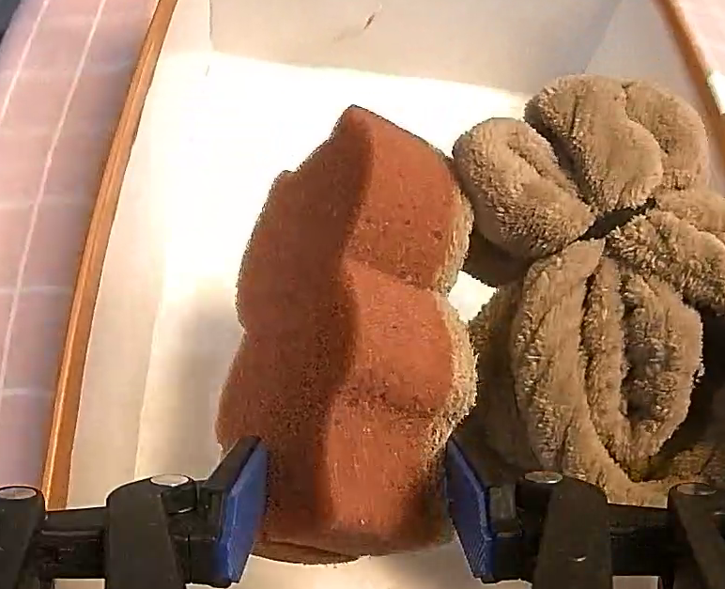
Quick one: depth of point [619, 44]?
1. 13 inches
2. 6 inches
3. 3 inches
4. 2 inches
1

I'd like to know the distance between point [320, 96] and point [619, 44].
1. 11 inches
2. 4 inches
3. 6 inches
3

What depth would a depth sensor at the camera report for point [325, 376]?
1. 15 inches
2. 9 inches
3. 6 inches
3

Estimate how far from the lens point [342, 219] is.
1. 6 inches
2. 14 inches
1

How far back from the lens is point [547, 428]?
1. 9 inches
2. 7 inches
2

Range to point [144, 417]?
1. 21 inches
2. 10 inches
2

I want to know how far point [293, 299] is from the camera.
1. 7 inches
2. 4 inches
1

